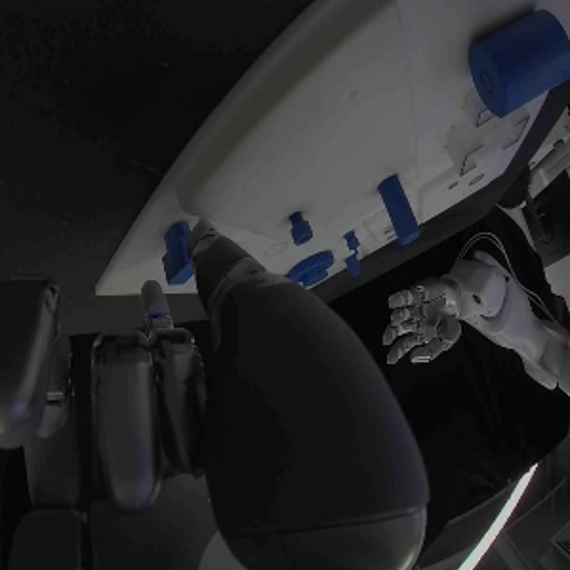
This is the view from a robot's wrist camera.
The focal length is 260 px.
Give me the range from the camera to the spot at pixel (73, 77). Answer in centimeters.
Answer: Approximately 5.6 centimeters.
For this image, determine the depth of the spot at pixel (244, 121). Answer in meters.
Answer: 0.102 meters or so.
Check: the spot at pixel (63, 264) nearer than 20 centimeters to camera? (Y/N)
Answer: Y
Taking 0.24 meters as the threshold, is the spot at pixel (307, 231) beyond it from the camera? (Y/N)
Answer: N
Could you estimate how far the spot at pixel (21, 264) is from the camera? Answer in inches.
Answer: It's roughly 4.0 inches from the lens.
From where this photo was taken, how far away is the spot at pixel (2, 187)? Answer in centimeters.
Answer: 6.4 centimeters from the camera.
